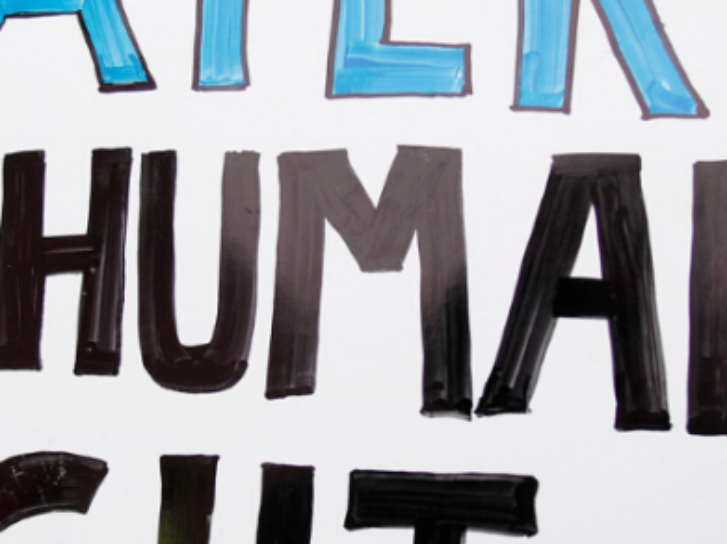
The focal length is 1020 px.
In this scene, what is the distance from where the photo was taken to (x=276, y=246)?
26.3 inches

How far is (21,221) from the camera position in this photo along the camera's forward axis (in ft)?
2.25

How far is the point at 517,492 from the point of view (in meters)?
0.66

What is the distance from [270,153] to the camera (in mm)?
672

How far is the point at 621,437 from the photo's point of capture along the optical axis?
2.20 feet

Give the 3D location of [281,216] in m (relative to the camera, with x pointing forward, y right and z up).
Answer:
(0.67, -0.06, 0.04)

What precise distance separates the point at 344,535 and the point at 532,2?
14.5 inches

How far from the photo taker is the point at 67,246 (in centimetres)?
68

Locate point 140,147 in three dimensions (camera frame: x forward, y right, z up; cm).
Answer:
(68, -15, 9)

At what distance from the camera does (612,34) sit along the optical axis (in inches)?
26.9

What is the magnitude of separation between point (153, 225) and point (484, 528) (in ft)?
0.95

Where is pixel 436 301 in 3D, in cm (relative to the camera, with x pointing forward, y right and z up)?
(67, 4, -2)

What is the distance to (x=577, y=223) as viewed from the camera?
0.67 metres

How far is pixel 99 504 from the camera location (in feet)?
2.19

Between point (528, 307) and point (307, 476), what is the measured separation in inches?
7.0
